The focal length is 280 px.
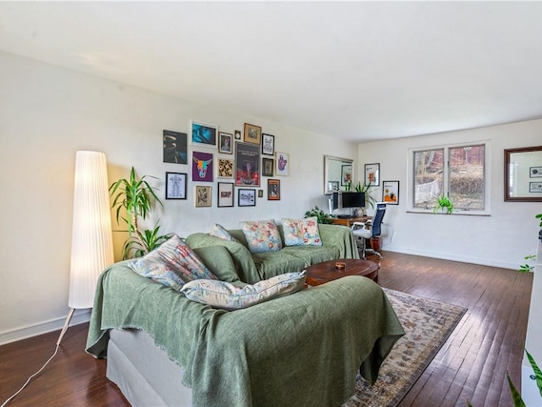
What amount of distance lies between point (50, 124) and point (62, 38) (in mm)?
794

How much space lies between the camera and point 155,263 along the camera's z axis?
1664 millimetres

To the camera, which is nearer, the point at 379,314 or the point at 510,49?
the point at 379,314

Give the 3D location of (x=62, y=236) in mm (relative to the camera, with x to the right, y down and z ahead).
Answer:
(-1958, 313, 2660)

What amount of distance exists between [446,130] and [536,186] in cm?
160

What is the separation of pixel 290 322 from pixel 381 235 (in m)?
5.47

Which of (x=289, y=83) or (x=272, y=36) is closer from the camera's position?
(x=272, y=36)

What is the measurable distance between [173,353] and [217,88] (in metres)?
2.74

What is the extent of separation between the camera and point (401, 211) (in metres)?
5.87

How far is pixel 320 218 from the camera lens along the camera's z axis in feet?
17.5

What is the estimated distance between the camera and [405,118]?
170 inches

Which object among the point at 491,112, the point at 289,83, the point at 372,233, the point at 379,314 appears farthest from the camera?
the point at 372,233

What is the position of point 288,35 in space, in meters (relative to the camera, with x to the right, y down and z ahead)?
(0.13, -1.24, 2.08)

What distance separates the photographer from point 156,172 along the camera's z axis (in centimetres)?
330

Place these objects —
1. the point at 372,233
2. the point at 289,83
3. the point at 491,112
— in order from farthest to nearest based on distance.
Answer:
the point at 372,233, the point at 491,112, the point at 289,83

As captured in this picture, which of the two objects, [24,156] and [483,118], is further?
[483,118]

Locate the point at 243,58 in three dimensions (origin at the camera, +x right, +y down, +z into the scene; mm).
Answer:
(-239, -1257, 2446)

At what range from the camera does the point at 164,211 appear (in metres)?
3.36

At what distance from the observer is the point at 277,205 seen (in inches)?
187

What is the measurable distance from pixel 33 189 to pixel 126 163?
2.71 feet

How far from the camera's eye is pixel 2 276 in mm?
2375

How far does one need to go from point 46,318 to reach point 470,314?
4111mm

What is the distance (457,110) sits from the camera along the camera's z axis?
384 centimetres
